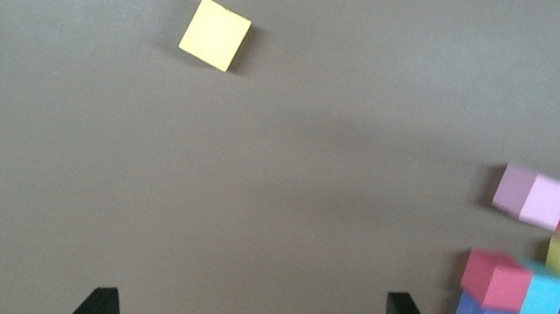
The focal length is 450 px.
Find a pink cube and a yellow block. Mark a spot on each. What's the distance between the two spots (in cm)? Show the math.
Pink cube: at (529, 195), depth ≈ 58.7 cm
Yellow block: at (216, 29), depth ≈ 50.5 cm
Gap across the image ≈ 44.0 cm
Depth gap = 58.7 - 50.5 = 8.2 cm
Total distance = √(gap across the image² + depth gap²) = √(44.0² + 8.2²) = 44.8 cm
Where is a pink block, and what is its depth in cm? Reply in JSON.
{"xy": [495, 279], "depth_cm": 61.3}
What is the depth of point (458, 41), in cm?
59.9
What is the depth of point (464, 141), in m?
0.629
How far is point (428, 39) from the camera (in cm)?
59.4
